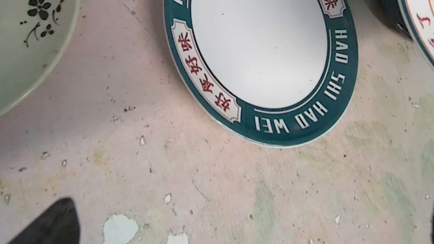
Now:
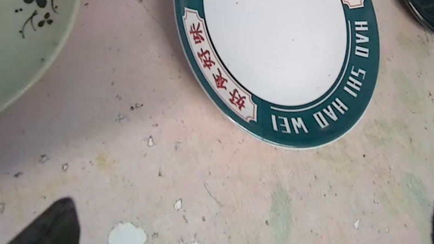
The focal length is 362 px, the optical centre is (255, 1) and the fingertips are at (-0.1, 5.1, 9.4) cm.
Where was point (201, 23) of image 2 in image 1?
[189, 33]
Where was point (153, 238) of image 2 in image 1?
[145, 228]
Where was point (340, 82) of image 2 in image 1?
[320, 86]
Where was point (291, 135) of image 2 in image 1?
[273, 135]
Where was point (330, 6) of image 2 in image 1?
[311, 16]
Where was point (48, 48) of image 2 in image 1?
[50, 56]
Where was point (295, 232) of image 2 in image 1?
[278, 226]
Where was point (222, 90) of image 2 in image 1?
[208, 93]
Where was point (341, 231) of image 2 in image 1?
[322, 226]
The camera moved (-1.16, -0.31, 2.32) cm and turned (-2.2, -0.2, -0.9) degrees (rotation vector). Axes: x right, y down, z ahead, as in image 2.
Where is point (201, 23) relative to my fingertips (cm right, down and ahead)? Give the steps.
In image 1: (189, 33)
Lens distortion: small
With the camera's turn undone = (189, 33) rotated by (2.2, 0.2, 0.9) degrees = (190, 18)
Parallax in x = 190 - 201 = -11 px
Pixels from centre = 190 - 255 = -65 px
Depth = (focal length * move right - pixels from centre * move ahead) / parallax = (362 * (-1.16) - (-65) * 2.32) / (-11) = (-419.92 - (-150.8)) / (-11) = -269.12 / (-11) = 24.5 cm
Right of the camera = (x - centre x) * depth / focal length = (201 - 255) * 24.5 / 362 = -3.7 cm
Down from the camera = (y - centre y) * depth / focal length = (23 - 1) * 24.5 / 362 = 1.5 cm
Offset = (right, down, depth) - fingertips = (-3.7, 1.5, 24.5) - (-0.1, 5.1, 9.4) = (-3.6, -3.6, 15.1) cm
Would the fingertips close on that exact spot? no
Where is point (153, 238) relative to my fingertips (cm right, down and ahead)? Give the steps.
In image 1: (145, 228)
Lens distortion: small
With the camera's turn undone = (145, 228) rotated by (2.2, 0.2, 0.9) degrees = (145, 207)
Parallax in y = 207 - 238 = -31 px
Pixels from centre = 207 - 1 = 206 px
Depth = (focal length * move down - pixels from centre * move ahead) / parallax = (362 * (-0.31) - 206 * 2.32) / (-31) = (-112.22 - 477.92) / (-31) = -590.14 / (-31) = 19.0 cm
Right of the camera ≈ -5.3 cm
Down from the camera ≈ 11.5 cm
Offset = (right, down, depth) - fingertips = (-5.3, 11.5, 19.0) - (-0.1, 5.1, 9.4) = (-5.2, 6.4, 9.6) cm
Would the fingertips close on that exact spot? no
